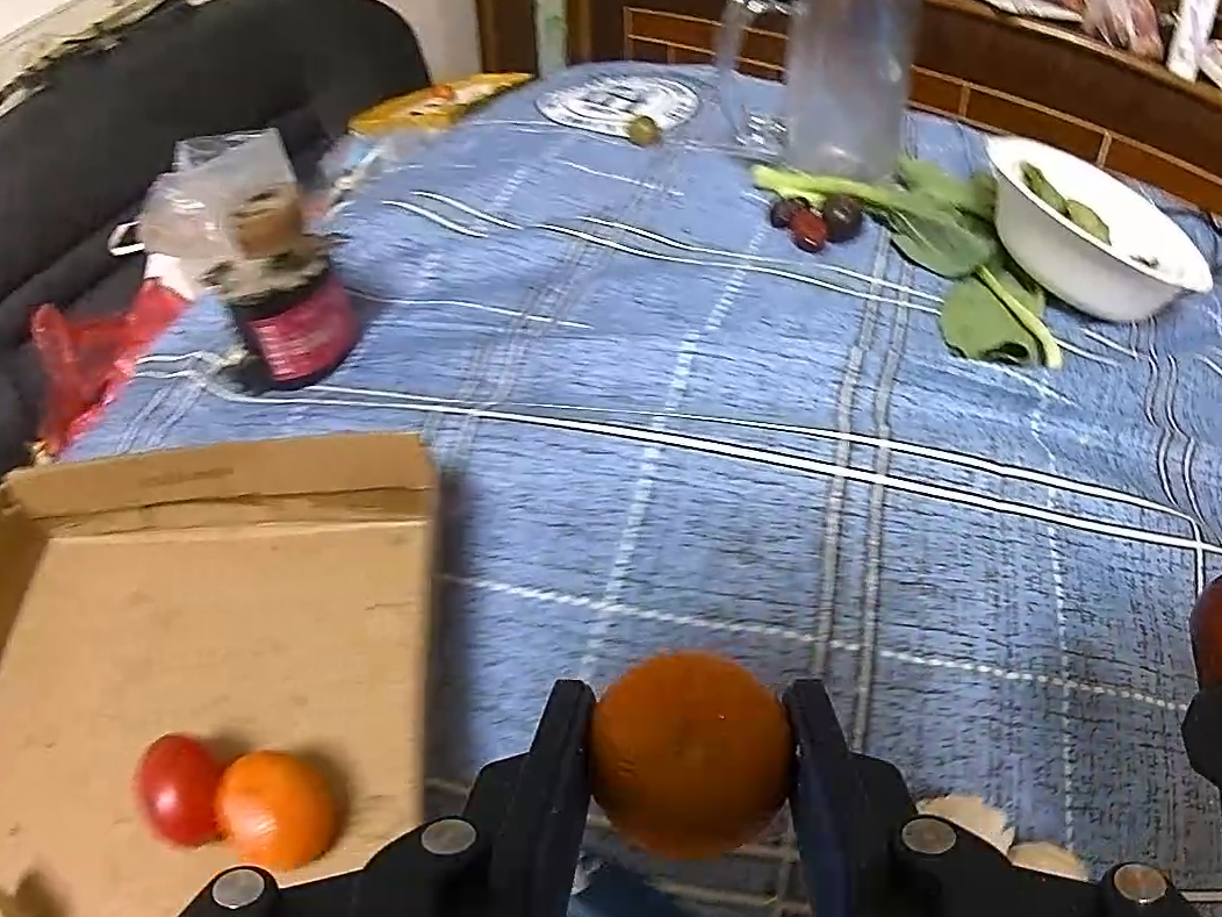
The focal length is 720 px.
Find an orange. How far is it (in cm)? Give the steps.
Pixel: (689, 750)
Edge pixels: (592, 764), (792, 744)
Size in pixels = sqrt((792 - 592)^2 + (764 - 744)^2) = 201 px
Real size: about 3.0 cm
Depth = focal length * real size / size in pixels = 720 * 3.0 / 201 = 10.7 cm
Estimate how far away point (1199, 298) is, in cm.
37.7
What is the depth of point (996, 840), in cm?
15.6
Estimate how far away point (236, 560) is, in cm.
22.5
